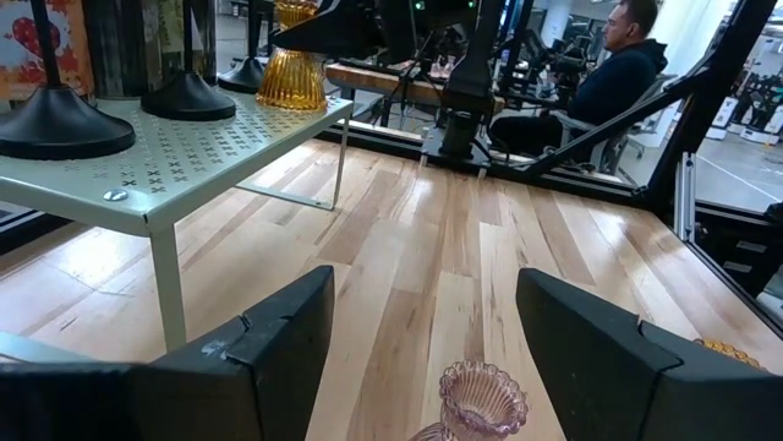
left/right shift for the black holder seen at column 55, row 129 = 20.3 cm left
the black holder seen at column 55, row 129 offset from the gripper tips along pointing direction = 13.0 cm
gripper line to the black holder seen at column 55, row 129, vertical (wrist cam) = 3.1 cm up
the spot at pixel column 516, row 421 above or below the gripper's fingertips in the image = below
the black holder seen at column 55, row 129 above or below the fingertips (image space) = above
